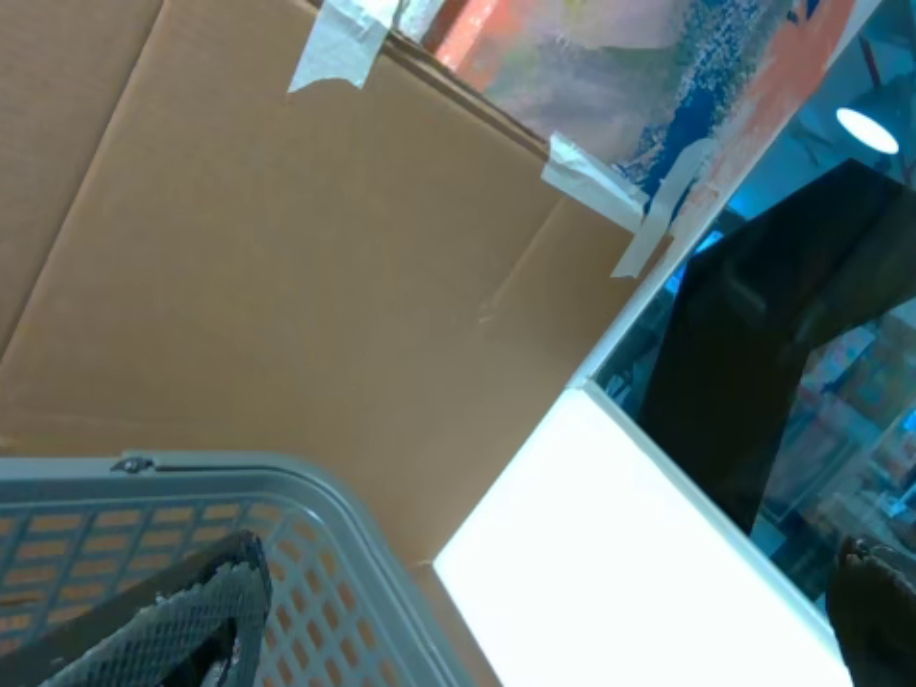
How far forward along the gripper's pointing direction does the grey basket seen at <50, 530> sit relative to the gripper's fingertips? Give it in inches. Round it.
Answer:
9
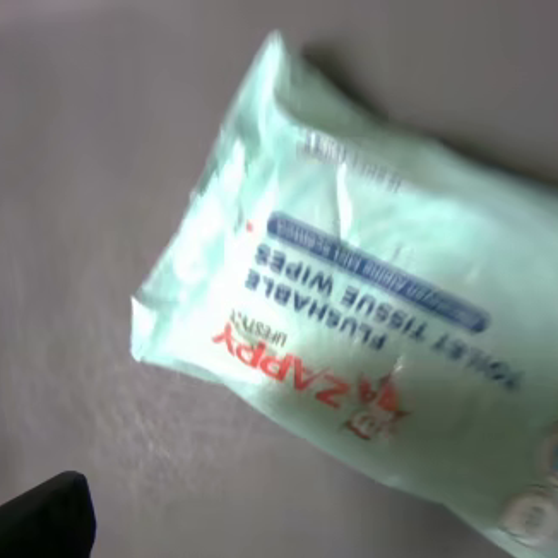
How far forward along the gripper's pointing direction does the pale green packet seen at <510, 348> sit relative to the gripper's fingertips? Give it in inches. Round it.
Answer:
1
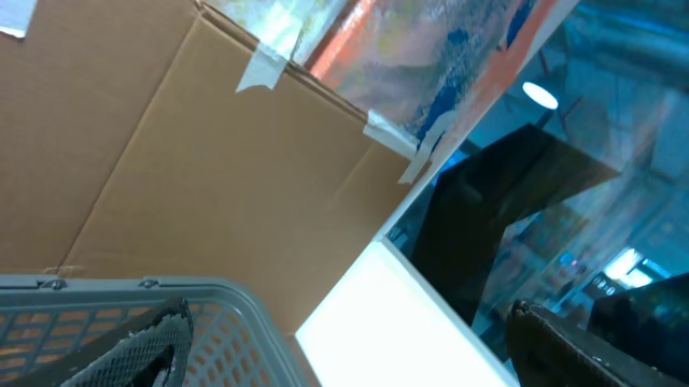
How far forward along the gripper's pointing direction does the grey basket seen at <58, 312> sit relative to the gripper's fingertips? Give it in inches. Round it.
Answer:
8
